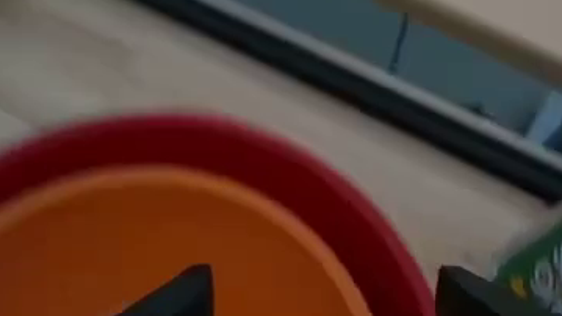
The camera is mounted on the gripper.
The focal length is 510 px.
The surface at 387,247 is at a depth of 0.22 m.
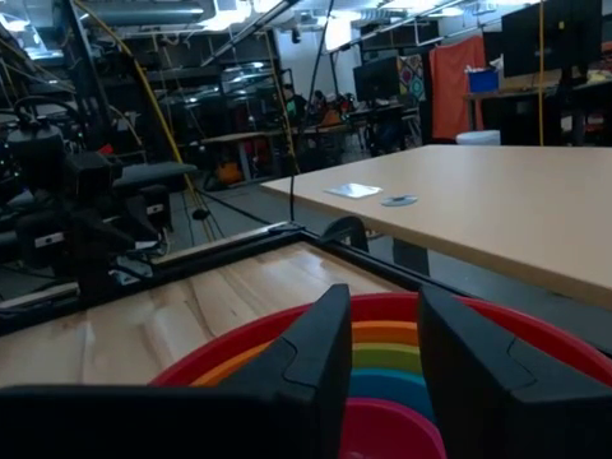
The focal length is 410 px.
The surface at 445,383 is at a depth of 0.08 m.
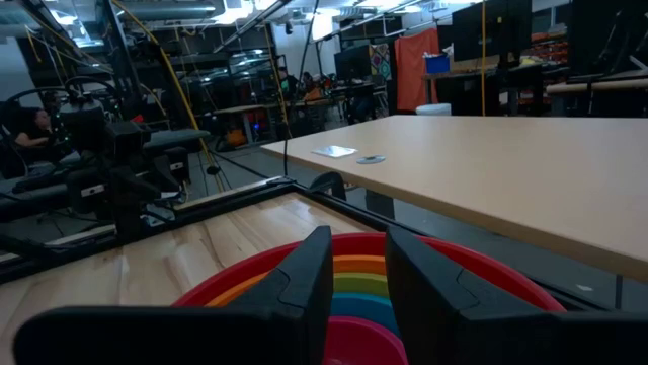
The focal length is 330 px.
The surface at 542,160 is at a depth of 0.66 m.
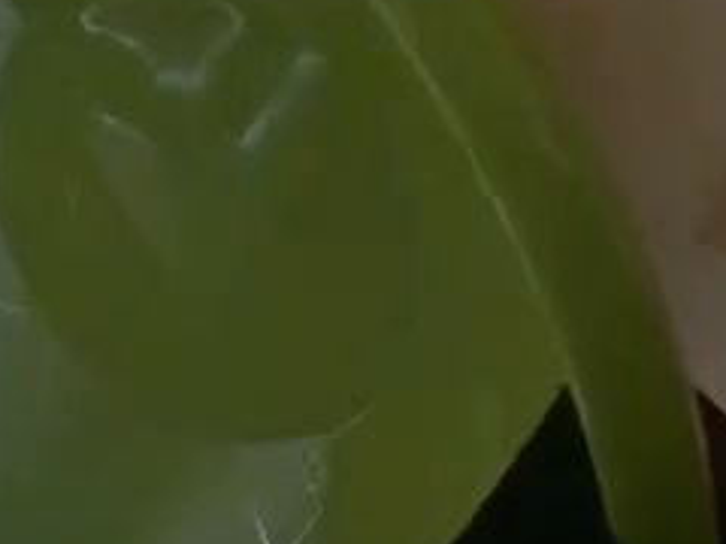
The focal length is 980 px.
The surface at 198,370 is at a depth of 0.16 m.
